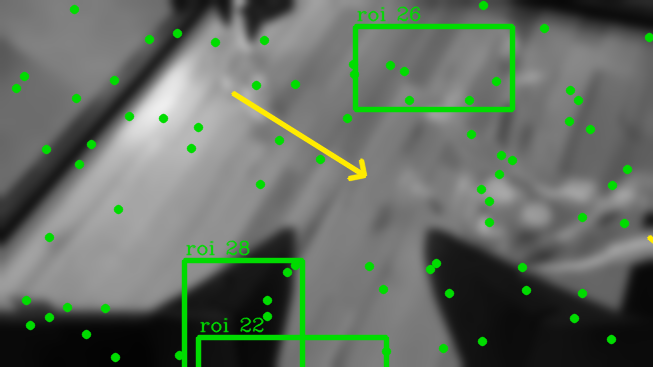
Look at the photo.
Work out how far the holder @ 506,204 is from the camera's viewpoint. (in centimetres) 21.0 cm
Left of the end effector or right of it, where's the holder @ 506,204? right
